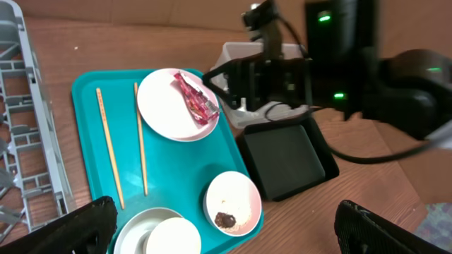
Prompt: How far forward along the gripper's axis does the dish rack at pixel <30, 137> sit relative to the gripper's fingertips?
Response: around 24.7 cm

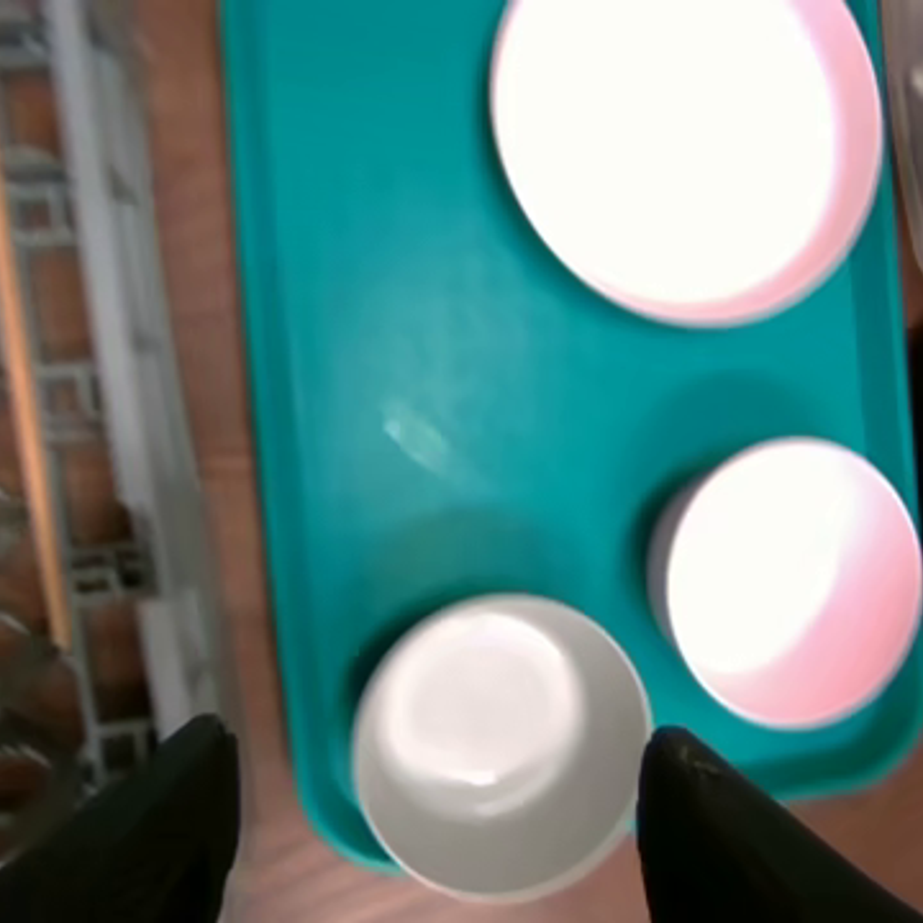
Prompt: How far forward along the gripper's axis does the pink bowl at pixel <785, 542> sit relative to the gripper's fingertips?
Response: around 26.1 cm

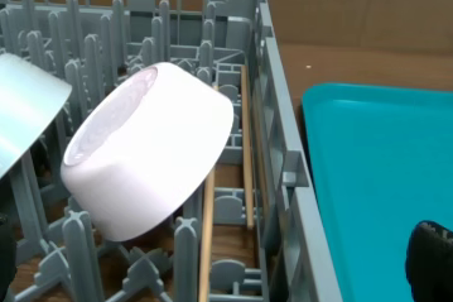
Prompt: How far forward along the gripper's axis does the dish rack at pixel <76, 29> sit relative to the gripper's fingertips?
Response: around 40.6 cm

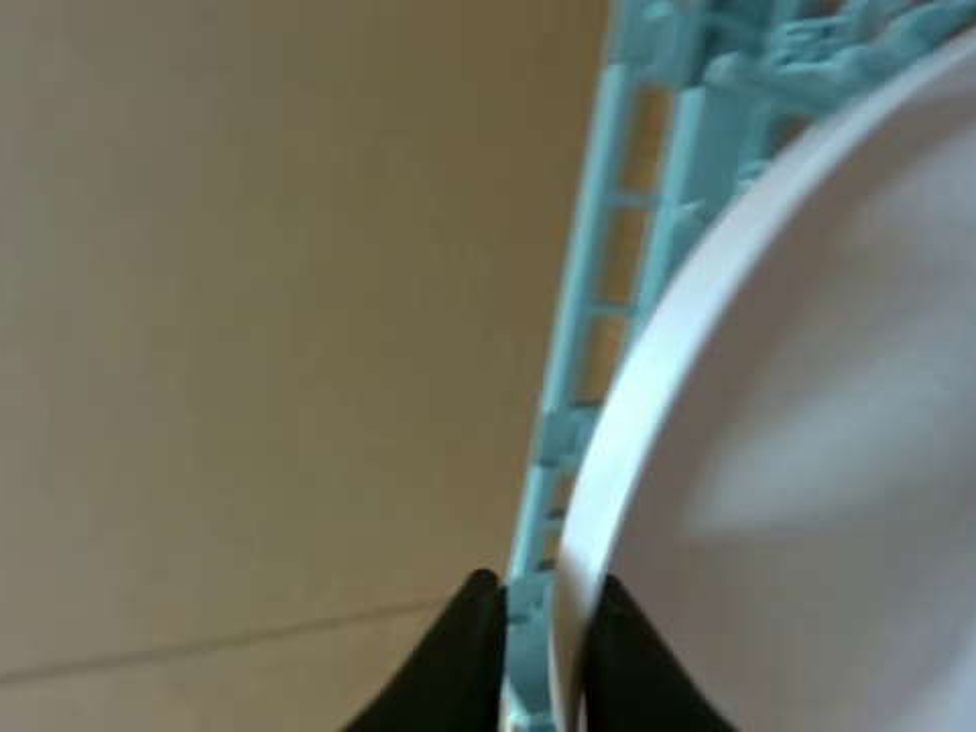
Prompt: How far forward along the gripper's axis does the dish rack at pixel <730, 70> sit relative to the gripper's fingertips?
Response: around 24.5 cm

